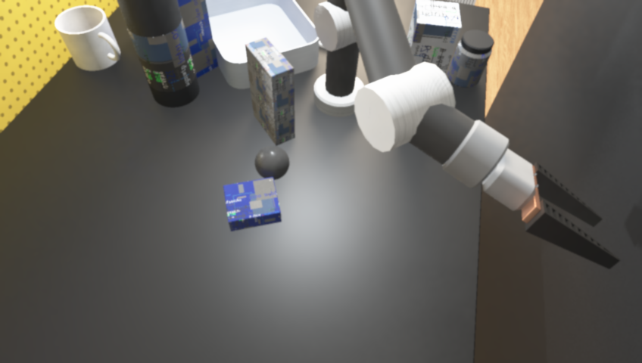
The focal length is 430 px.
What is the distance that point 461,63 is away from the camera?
0.828 meters

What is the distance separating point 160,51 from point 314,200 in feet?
1.152

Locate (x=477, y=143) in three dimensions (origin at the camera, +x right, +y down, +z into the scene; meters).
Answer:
(0.154, -0.038, 0.424)

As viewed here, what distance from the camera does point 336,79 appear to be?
2.490 feet

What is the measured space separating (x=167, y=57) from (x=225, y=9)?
0.313 meters

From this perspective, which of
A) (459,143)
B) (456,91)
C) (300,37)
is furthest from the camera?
(300,37)

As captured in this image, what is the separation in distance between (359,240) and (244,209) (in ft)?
0.591

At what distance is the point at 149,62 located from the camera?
725mm

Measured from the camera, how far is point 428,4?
0.675 m

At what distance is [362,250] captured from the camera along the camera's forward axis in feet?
2.137

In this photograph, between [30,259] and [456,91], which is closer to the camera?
[30,259]

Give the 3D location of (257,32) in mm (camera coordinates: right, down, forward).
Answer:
(-140, -326, 945)

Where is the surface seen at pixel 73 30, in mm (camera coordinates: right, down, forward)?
(-492, -301, 858)

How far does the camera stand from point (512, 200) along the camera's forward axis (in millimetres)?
415

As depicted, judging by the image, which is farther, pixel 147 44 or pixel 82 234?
pixel 147 44

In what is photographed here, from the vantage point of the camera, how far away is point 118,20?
957 mm

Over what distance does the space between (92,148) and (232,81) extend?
277mm

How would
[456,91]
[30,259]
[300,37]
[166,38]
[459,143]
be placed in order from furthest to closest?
[300,37], [456,91], [166,38], [30,259], [459,143]

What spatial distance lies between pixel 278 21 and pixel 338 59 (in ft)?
1.048

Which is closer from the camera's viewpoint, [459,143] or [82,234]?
[459,143]

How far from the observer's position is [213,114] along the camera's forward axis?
802mm

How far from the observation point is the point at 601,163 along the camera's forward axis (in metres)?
0.579

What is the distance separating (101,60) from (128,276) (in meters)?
0.469
